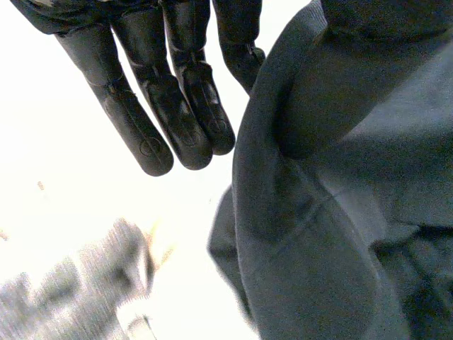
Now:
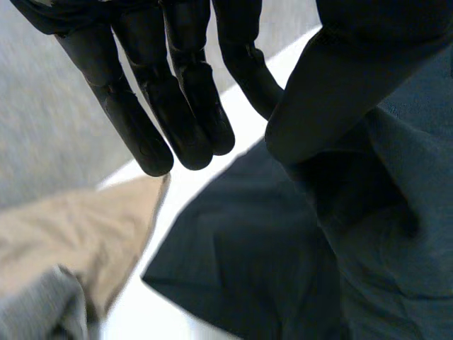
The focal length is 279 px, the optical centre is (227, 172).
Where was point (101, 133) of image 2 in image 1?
hidden
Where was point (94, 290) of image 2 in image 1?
[151, 245]
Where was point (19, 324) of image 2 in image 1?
[89, 258]
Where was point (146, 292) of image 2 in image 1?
[201, 255]
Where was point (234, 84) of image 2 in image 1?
hidden
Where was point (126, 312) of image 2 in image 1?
[180, 270]
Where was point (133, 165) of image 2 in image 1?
hidden
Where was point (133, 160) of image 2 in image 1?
hidden
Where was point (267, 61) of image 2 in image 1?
hidden
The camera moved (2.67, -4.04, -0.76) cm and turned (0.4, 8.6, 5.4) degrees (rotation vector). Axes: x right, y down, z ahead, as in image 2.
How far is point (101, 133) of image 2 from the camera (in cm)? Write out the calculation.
In image 1: hidden, so can't triangulate
Depth ≈ 64.2 cm
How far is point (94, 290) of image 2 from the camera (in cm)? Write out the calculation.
In image 1: (151, 245)
Lens distortion: small
With the camera's turn undone = (151, 245) rotated by (-0.4, -8.6, -5.4) degrees = (112, 260)
Parallax in y = 260 - 290 = -30 px
Pixels from centre = 260 - 172 = 88 px
Depth = (focal length · move down - pixels from centre · move ahead) / parallax = (279 · (-4.04) - 88 · (-0.76)) / (-30) = (-1127.16 - (-66.88)) / (-30) = -1060.28 / (-30) = 35.3 cm
